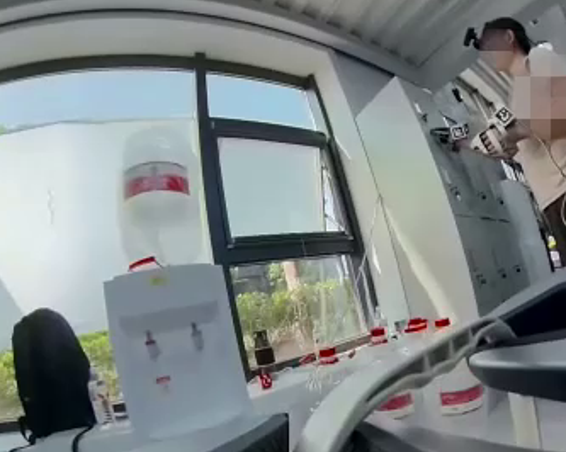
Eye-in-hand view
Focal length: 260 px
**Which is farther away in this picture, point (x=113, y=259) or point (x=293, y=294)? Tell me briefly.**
Point (x=293, y=294).

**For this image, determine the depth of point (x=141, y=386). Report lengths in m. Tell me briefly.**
0.49 m, roughly.

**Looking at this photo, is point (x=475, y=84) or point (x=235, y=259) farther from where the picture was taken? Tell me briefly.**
I think point (x=475, y=84).

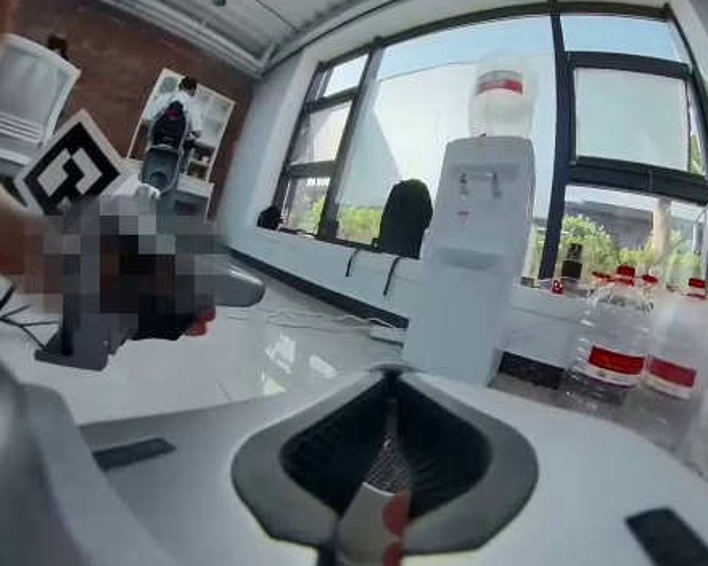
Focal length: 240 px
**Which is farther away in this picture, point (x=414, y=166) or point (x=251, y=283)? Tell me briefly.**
Point (x=414, y=166).

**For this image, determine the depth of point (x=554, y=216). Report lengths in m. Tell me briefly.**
0.92 m, roughly.

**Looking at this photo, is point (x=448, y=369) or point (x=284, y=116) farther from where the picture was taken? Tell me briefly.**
I think point (x=284, y=116).

